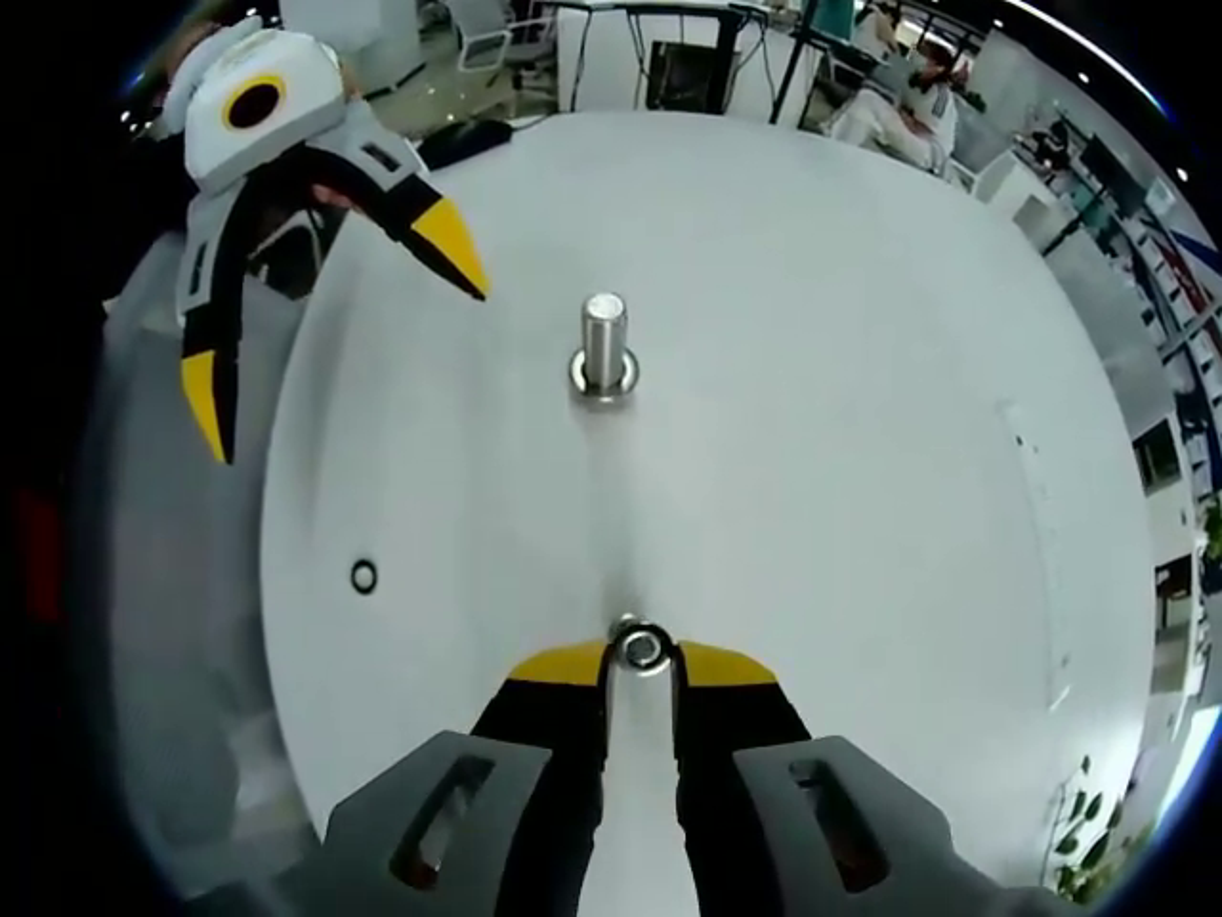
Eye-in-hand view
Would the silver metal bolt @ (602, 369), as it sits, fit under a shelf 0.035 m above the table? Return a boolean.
False
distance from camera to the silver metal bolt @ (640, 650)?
It's 0.125 m away.
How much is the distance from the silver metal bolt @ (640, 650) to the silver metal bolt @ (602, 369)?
They're about 0.122 m apart.
